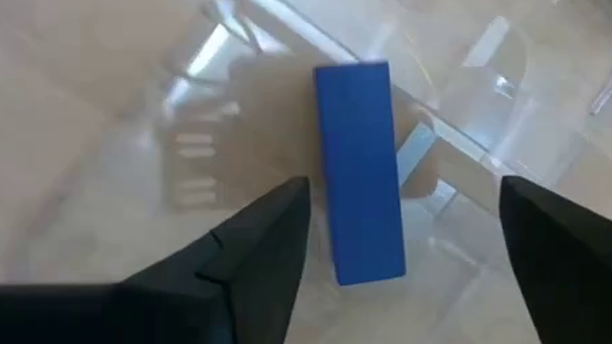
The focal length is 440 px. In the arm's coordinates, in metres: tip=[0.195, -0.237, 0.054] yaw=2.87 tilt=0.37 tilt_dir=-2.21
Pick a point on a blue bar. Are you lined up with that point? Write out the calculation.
Blue bar: at (360, 172)
Going straight down, the gripper lands at: (382, 172)
Error right in the picture ≈ -0.006 m
Error up in the picture ≈ 0.000 m
Picture right, in the arm's axes = (cos(yaw), sin(yaw)) = (cos(2.87), sin(2.87)) = (-0.963, 0.268)
Picture up, in the arm's axes = (-sin(yaw), cos(yaw)) = (-0.268, -0.963)
Move = error right × picture right + error up × picture up = -0.006 × (-0.963, 0.268) + 0.000 × (-0.268, -0.963) = (0.006, -0.002) m
New position = tip + move = (0.195, -0.237) + (0.006, -0.002) = (0.201, -0.239) m
Distance to move = √(0.006² + (-0.002)²) = 0.006 m
Lined up (within 0.02 m)? 0.006 < 0.02, so yes
